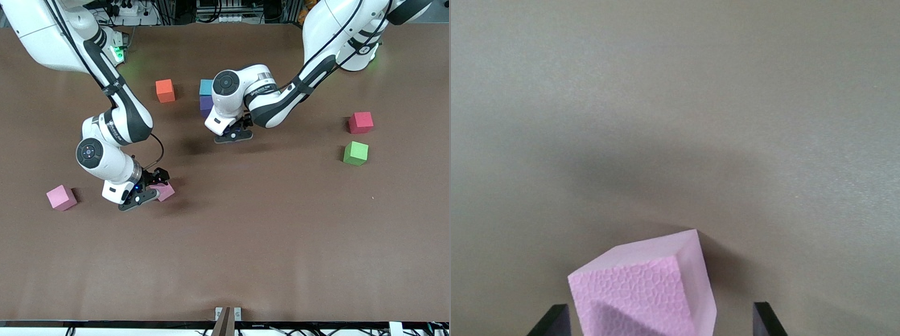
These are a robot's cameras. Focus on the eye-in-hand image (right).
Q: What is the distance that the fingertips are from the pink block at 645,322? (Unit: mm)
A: Roughly 13 millimeters.
